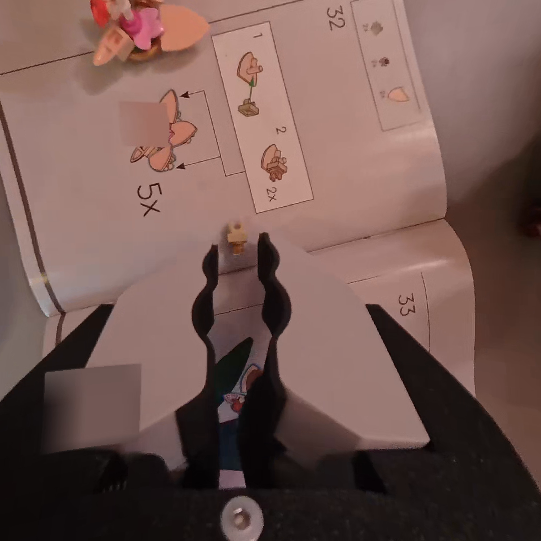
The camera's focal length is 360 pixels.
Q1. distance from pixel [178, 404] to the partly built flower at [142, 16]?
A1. 14.1 cm

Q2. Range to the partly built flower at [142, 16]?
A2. 13.3 cm

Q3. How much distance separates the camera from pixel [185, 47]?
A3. 13.7 cm

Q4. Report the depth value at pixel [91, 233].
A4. 14.6 cm

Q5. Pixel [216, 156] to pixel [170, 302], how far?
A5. 7.9 cm

